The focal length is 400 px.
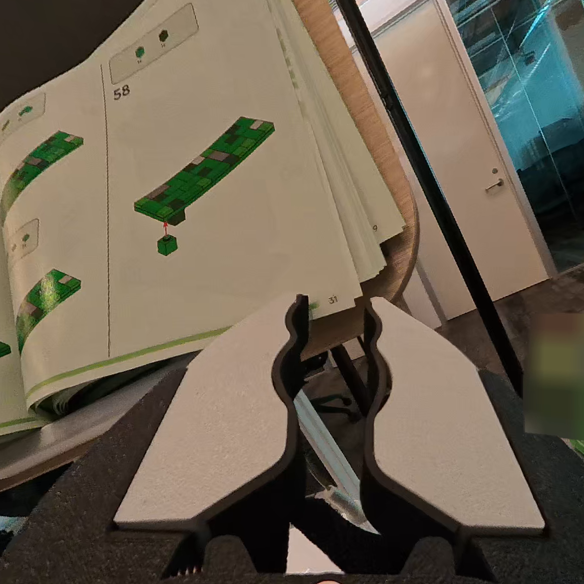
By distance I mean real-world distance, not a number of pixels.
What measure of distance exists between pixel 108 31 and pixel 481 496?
0.27 meters

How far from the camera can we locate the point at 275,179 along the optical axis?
0.17 metres

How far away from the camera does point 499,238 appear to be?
326.3cm

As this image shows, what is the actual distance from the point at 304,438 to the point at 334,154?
0.497 feet

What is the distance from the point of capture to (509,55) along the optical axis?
3259mm

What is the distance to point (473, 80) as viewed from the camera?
3117 millimetres

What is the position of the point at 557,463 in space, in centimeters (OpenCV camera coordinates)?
(4.8, 3.1, 6.5)

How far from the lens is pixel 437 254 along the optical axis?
3.45 metres

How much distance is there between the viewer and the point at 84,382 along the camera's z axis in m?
0.17

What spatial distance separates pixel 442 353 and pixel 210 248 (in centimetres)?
10.5

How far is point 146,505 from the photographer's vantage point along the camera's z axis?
6.5 cm

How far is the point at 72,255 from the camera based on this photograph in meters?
0.19

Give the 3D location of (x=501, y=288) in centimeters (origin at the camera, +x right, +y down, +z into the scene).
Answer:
(183.9, -1.2, 330.8)

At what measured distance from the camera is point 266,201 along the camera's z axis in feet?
0.54

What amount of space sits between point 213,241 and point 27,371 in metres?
0.10

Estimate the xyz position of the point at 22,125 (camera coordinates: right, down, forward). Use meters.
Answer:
(-0.140, -0.086, 0.241)
